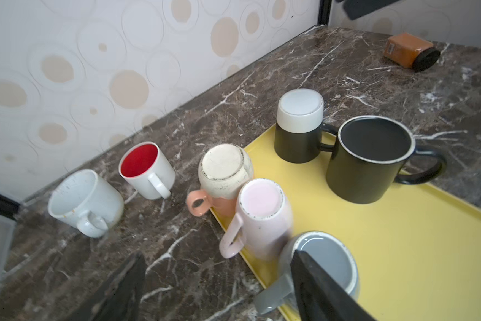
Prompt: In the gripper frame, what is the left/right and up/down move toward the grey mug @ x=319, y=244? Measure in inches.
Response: Aligning the claw with the grey mug @ x=319, y=244 in the gripper frame takes 3.8 inches right and 2.3 inches down.

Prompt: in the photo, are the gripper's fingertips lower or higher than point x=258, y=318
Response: The gripper's fingertips are higher in the photo.

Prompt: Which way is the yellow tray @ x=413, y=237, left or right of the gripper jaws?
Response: Right, that's it.

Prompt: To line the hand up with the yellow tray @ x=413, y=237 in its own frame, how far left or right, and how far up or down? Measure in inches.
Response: The gripper should go 9.9 inches right and 4.2 inches down.

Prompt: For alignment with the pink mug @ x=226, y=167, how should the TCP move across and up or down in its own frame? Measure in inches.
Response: Aligning the claw with the pink mug @ x=226, y=167 in gripper coordinates takes 0.5 inches right and 1.8 inches down.

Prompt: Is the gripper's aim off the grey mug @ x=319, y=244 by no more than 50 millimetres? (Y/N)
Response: N.

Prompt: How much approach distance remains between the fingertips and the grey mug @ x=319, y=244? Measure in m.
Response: The grey mug @ x=319, y=244: 0.057 metres.

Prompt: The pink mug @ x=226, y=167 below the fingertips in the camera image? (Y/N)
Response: N.

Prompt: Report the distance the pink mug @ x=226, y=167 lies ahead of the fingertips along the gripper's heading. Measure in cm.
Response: That'd be 17.1 centimetres.

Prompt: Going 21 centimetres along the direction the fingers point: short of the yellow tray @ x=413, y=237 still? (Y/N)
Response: N.

